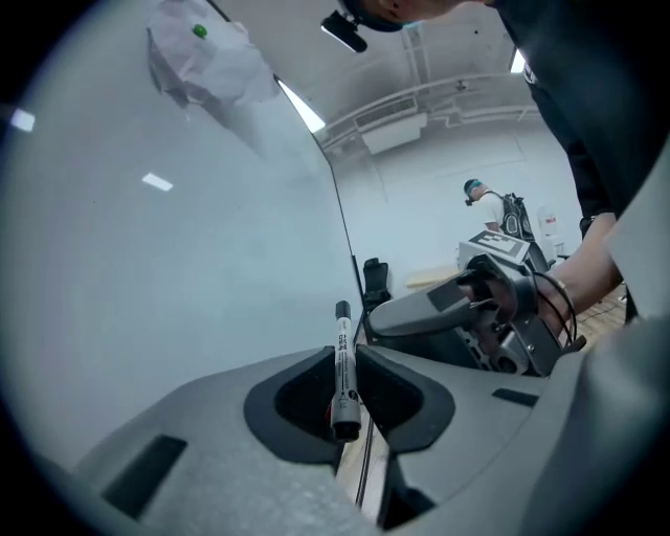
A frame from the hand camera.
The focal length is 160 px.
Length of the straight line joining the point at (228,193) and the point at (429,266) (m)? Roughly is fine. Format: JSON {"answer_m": 2.7}
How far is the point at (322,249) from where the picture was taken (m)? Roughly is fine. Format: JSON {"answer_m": 0.4}
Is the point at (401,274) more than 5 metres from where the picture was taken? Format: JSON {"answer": false}
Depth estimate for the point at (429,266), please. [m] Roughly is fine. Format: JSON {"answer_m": 2.3}
